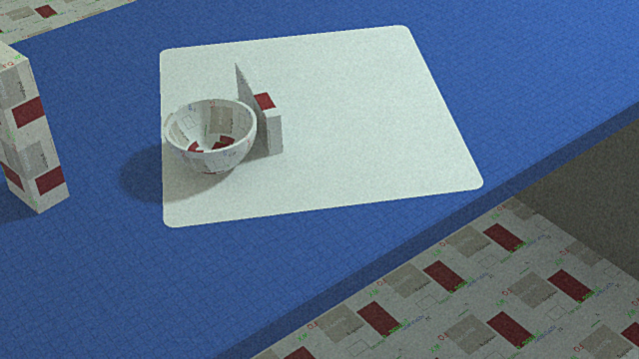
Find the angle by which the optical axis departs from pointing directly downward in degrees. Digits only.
49
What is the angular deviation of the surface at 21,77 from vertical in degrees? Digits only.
0
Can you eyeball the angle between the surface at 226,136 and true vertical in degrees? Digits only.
39
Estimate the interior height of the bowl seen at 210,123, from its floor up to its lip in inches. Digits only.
1.5
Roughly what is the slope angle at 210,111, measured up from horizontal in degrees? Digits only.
75
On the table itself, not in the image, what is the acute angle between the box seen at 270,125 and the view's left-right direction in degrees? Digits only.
69
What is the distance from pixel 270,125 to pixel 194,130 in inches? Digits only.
3.1
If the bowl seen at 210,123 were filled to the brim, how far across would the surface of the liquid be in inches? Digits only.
3.0
